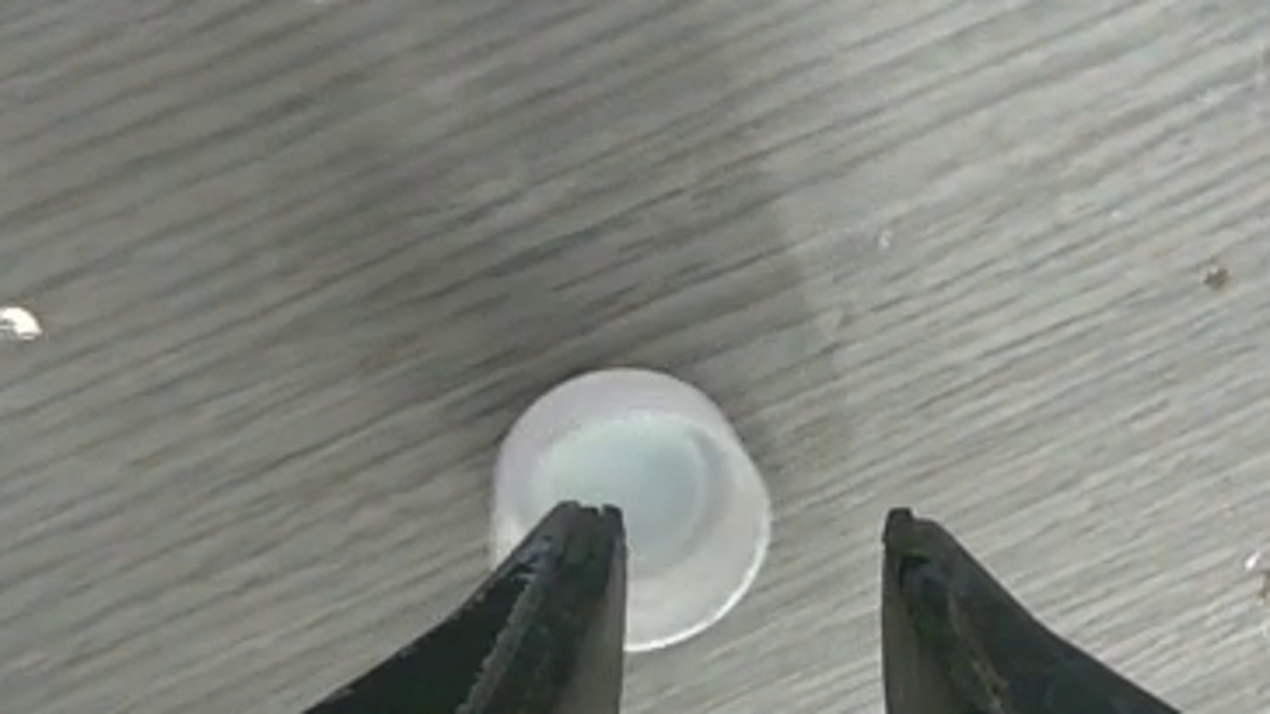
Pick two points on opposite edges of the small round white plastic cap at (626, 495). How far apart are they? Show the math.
Physical span ~ 3.6 cm
Edge pixels: (515, 424), (753, 577)
Span in pixels = sqrt((753 - 515)**2 + (577 - 424)**2) = 283 px
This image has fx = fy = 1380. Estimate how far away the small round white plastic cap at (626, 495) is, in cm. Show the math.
Distance = focal length * physical span / span in pixels = 1380 * 3.6 / 283 = 17.6 cm
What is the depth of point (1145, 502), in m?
0.187
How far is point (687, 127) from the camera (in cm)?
15.4
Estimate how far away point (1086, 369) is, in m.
0.177
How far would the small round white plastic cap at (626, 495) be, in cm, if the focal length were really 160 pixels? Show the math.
Distance = focal length * physical span / span in pixels = 160 * 3.6 / 283 = 2.0 cm
